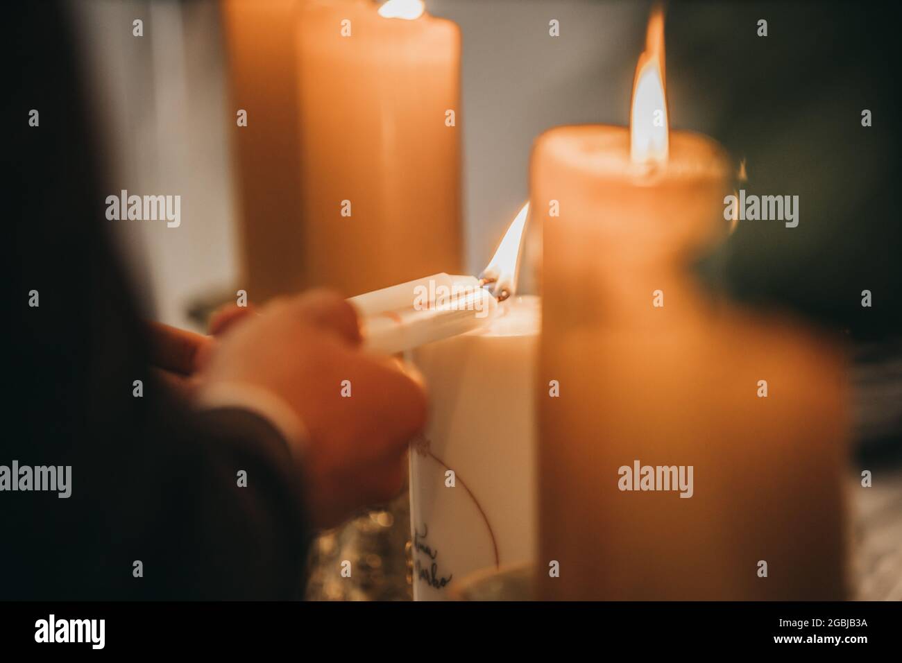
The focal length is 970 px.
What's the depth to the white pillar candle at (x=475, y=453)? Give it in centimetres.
41.8

